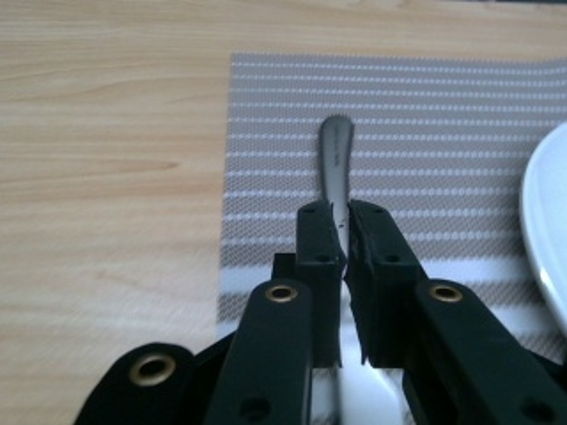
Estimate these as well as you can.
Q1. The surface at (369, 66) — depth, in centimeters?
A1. 24.4 centimeters.

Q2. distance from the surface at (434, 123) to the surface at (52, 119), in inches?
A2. 8.1 inches.

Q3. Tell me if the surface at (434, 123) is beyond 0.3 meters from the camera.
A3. No.

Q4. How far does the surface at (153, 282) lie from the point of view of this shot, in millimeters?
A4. 153 millimeters.

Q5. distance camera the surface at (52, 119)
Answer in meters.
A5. 0.204 meters.

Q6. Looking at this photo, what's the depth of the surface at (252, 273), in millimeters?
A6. 156 millimeters.

